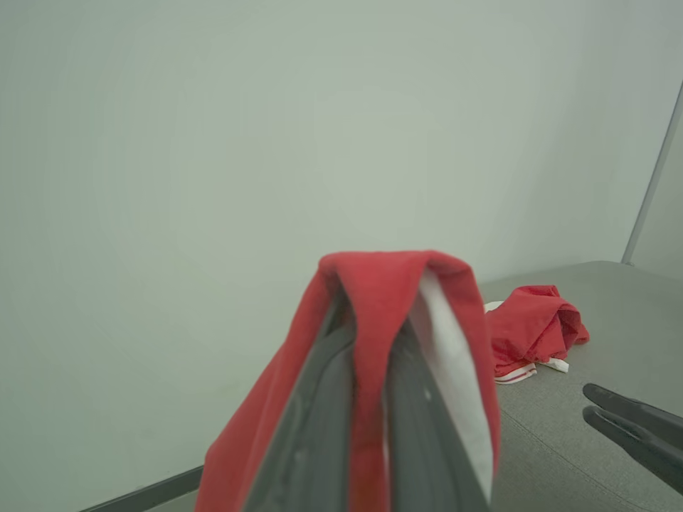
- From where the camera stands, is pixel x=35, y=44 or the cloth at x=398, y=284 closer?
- The cloth at x=398, y=284 is closer.
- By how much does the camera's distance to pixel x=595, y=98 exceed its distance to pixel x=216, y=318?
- Just about 359 millimeters.
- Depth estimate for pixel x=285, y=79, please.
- About 501 millimeters.
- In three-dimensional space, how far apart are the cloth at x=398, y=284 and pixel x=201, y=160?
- The distance is about 461 millimeters.
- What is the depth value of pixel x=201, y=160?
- Pixel x=201, y=160 sits about 480 millimeters away.
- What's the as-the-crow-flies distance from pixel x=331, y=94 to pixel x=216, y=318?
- About 397 millimeters, straight-line.
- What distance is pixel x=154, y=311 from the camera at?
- About 508 millimeters from the camera.
